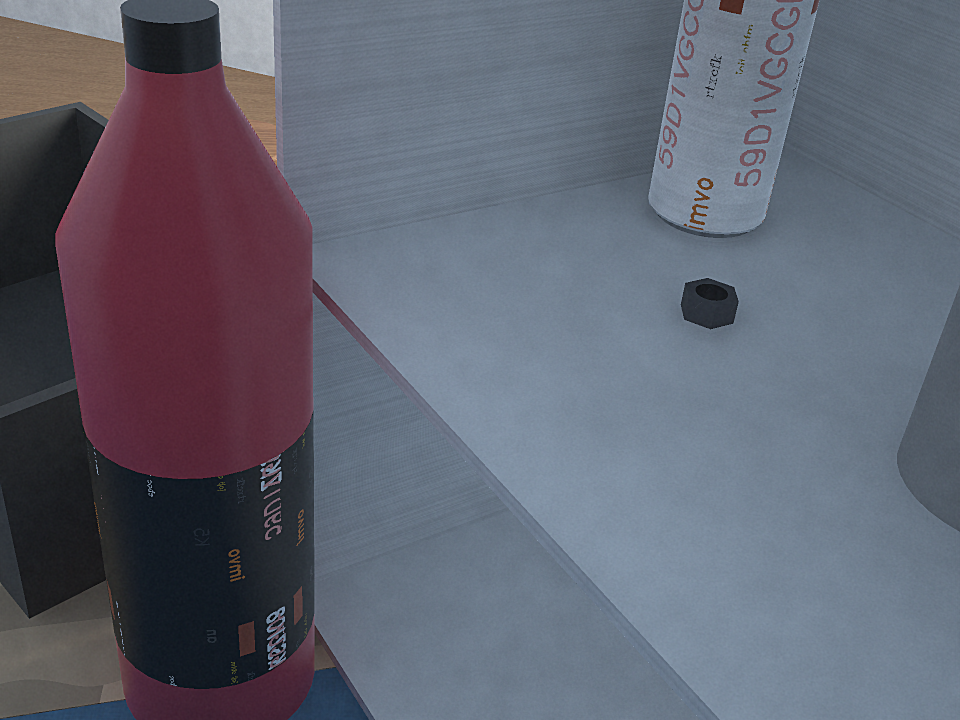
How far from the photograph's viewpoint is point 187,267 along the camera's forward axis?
1.172 ft

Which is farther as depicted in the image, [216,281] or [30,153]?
[30,153]

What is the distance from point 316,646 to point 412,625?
4.7 centimetres

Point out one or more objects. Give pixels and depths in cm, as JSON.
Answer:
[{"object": "nut", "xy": [709, 303], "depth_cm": 42.1}]

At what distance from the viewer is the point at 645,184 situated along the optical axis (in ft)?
1.738

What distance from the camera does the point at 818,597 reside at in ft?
1.022

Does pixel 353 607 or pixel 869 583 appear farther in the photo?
pixel 353 607

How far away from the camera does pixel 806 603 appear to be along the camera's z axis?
1.015 ft

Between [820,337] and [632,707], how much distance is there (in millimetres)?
201

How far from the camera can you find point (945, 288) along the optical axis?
1.535ft

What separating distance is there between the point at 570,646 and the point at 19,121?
0.493 metres

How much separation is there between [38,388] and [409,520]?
26.6 cm

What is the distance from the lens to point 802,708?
0.279 m

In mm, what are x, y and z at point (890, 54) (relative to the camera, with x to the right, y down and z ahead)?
(190, -141, 514)

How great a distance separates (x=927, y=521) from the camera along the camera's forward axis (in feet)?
1.123

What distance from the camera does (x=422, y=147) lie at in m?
0.460

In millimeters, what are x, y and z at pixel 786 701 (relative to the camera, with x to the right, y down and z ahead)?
(77, 86, 280)

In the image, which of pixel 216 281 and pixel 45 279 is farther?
pixel 45 279
